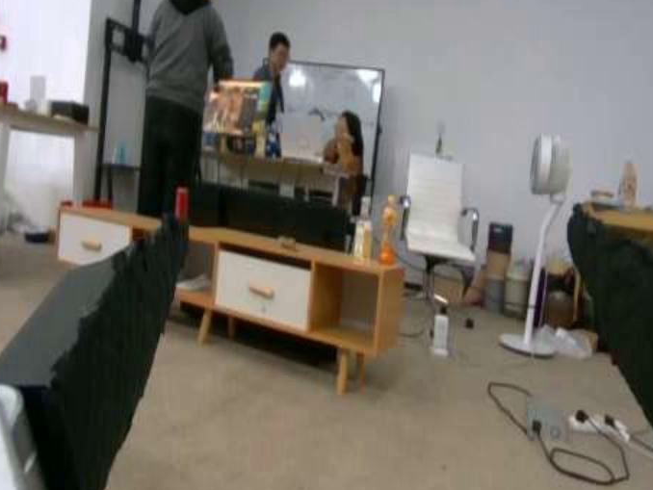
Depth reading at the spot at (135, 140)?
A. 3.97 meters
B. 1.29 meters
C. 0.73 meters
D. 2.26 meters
A
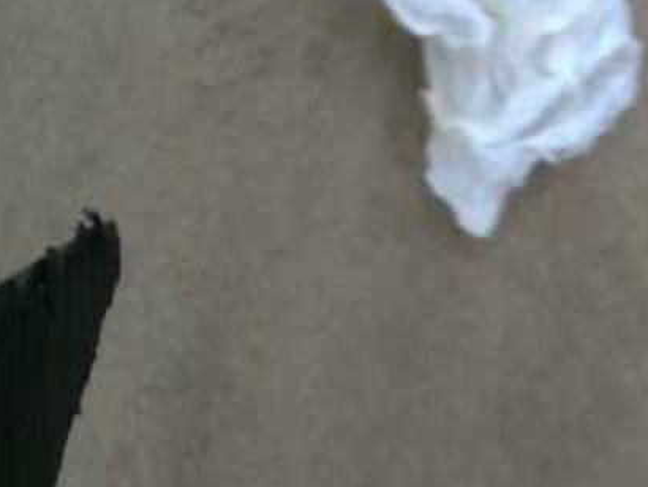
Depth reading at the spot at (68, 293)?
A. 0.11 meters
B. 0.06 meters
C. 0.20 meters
A
